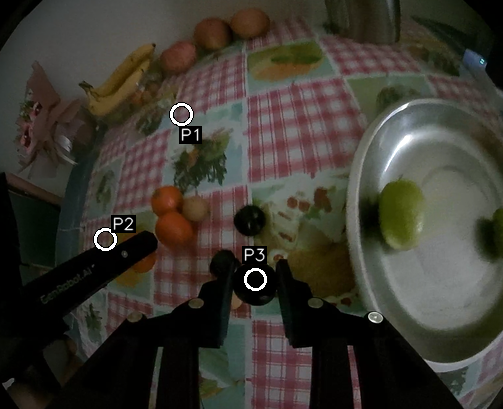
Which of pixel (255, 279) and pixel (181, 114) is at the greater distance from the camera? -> Pixel (181, 114) sits farther back.
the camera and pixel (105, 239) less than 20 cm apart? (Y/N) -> N
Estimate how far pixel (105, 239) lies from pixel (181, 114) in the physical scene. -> Just about 24.1 cm.
